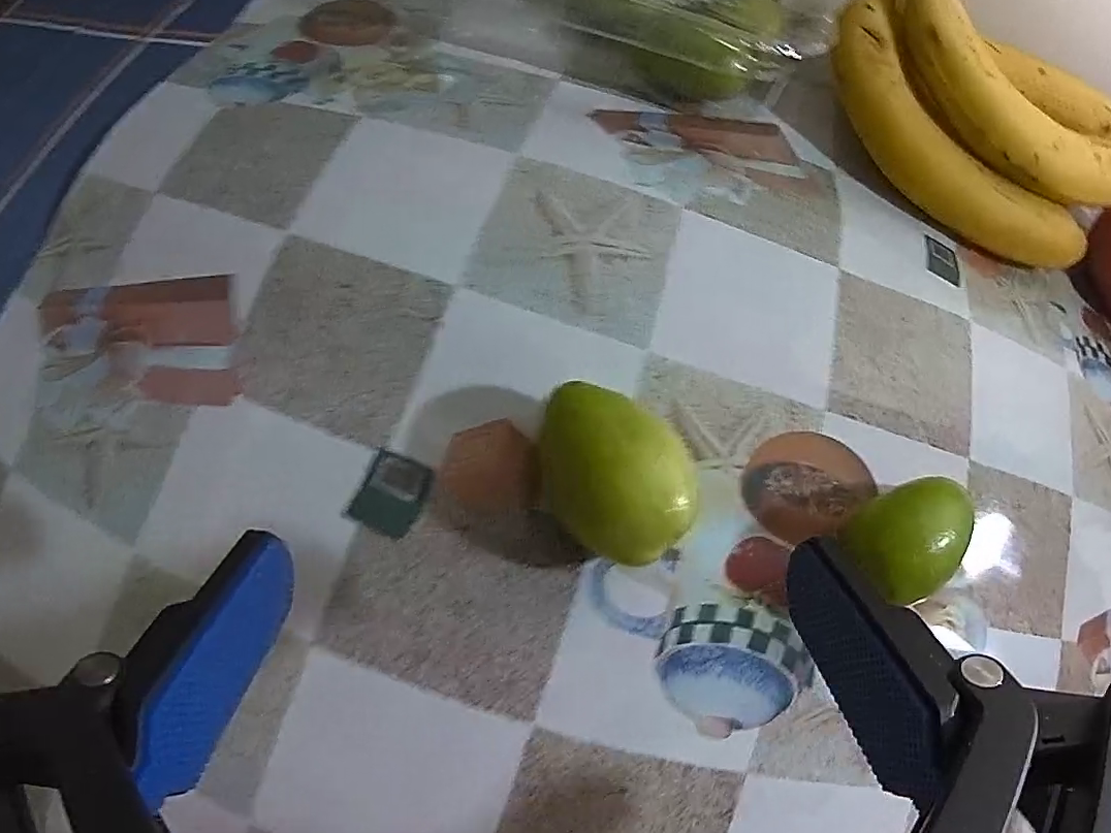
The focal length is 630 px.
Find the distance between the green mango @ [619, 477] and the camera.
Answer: 6.0 inches
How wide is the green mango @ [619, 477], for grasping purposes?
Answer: 1.8 inches
